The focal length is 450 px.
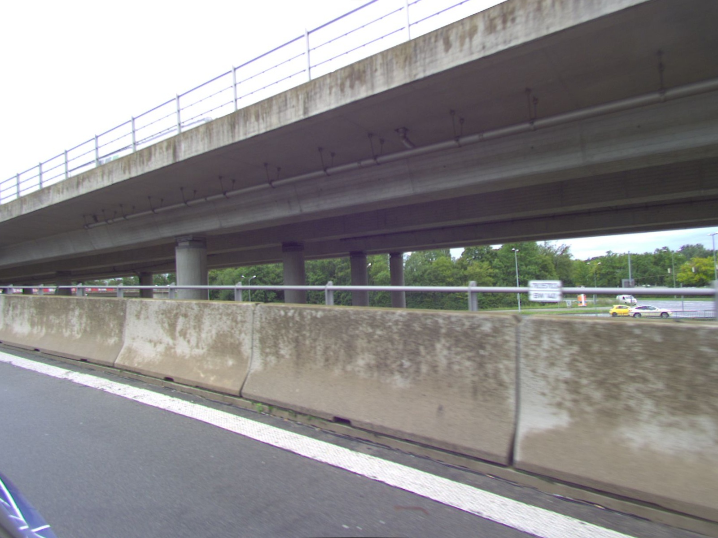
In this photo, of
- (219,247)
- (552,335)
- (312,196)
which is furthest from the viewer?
(552,335)

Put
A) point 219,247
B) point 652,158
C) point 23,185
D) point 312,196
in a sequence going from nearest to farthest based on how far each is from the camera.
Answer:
point 652,158
point 312,196
point 23,185
point 219,247

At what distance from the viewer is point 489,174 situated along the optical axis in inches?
406

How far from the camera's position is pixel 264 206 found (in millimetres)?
14640

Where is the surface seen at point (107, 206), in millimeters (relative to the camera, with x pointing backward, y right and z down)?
(-16789, -9445, -2293)

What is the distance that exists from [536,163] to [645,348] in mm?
30788

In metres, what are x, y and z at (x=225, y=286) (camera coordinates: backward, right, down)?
(-7.45, -2.22, 0.28)

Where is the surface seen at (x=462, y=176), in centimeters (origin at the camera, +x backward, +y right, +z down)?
(-1068, 247, -214)

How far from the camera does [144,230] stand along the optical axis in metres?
18.9

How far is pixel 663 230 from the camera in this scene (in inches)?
1089

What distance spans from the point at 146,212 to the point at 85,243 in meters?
6.64

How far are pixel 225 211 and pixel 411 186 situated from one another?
7.39 metres

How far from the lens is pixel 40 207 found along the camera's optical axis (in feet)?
53.9

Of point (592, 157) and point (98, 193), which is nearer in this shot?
point (592, 157)

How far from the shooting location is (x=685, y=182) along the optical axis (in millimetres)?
14012

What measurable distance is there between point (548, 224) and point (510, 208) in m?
7.88

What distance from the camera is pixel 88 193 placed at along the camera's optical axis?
1421 centimetres

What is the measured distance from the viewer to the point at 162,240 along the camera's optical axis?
1866 centimetres

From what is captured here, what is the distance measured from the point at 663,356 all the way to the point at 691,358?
204cm

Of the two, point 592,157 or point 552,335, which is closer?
point 592,157

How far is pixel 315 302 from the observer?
4.49 metres

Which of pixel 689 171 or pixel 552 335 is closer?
pixel 689 171

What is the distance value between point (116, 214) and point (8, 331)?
9.54m
